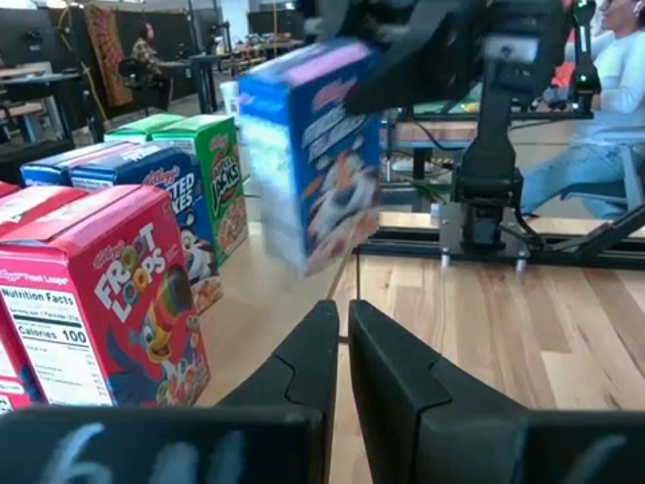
camera distance the spot at pixel (104, 106) minus the spot at pixel (113, 457) (mm): 4278
can see the red boxes: yes
